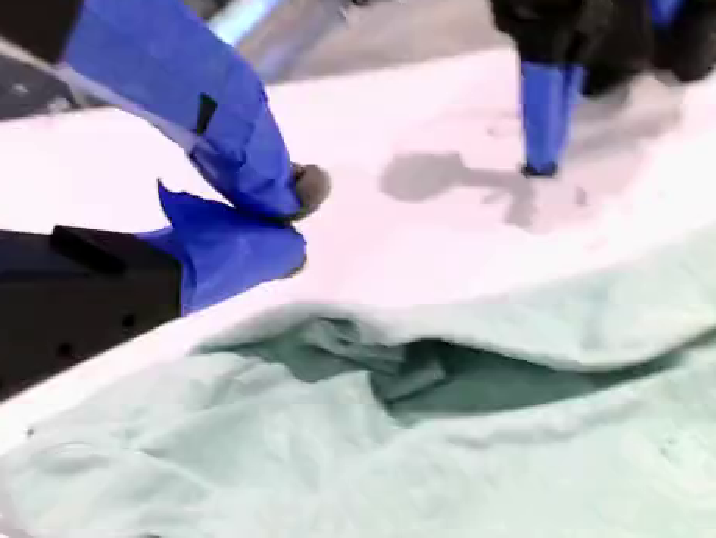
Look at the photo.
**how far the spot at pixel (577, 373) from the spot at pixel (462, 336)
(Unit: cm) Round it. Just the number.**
4

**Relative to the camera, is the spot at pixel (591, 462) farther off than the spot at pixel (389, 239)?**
no

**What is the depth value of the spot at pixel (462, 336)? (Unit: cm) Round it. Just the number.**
19

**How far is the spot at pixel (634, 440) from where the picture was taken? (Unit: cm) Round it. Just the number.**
17

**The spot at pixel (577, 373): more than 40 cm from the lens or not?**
no

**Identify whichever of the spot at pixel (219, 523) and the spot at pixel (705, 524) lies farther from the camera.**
spot at pixel (219, 523)

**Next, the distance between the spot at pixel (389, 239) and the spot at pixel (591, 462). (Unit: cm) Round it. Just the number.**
14

